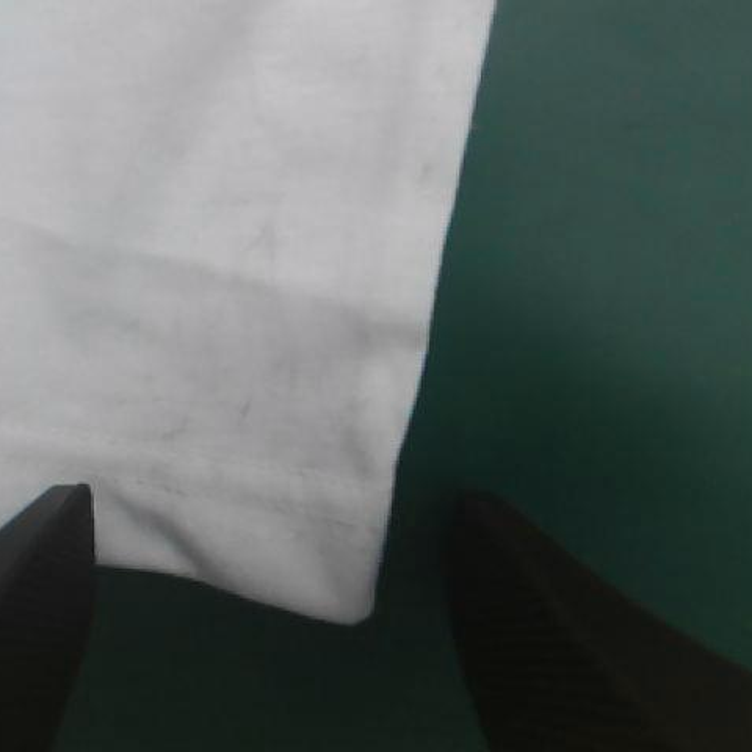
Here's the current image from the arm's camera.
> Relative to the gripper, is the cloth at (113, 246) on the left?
Yes
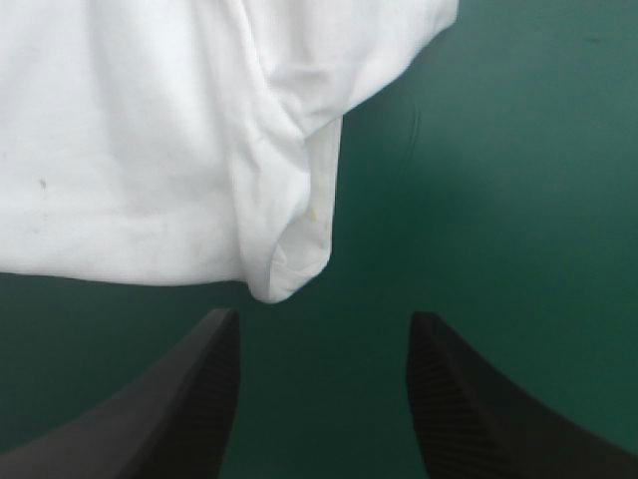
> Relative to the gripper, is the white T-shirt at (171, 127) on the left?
Yes
